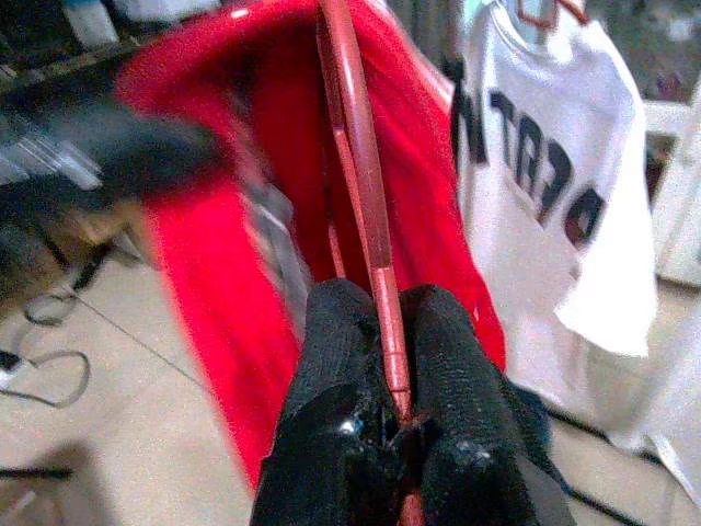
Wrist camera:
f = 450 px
Depth-wise, the surface at (x=343, y=42) or the surface at (x=689, y=393): which comes first? Answer in a sentence.
Answer: Between the surface at (x=343, y=42) and the surface at (x=689, y=393), the one closer to the camera is the surface at (x=343, y=42).
Check: the surface at (x=344, y=79) nearer than 10 centimeters to camera?
Answer: yes
Say whether the surface at (x=492, y=220) sits closer to the lens than the surface at (x=509, y=135) does.
Answer: no
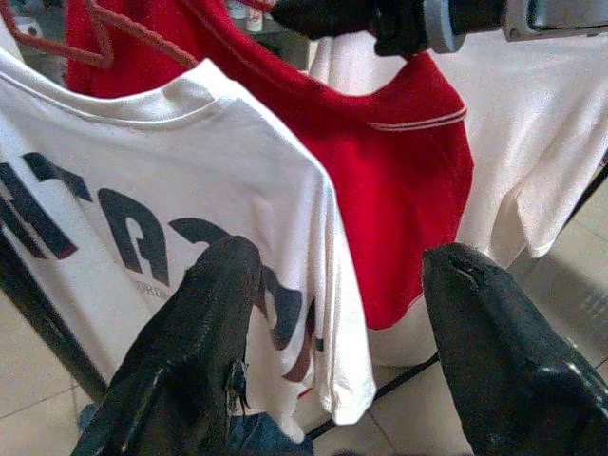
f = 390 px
Depth-wise, the surface at (x=36, y=305) or the surface at (x=501, y=238): which comes first? Answer in a sentence.
Answer: Between the surface at (x=36, y=305) and the surface at (x=501, y=238), the one closer to the camera is the surface at (x=36, y=305).
Check: the surface at (x=54, y=160) nearer than 22 centimeters to camera?
Answer: no
Say whether the surface at (x=432, y=91) sits closer to the lens than the surface at (x=99, y=285) does.
Answer: yes
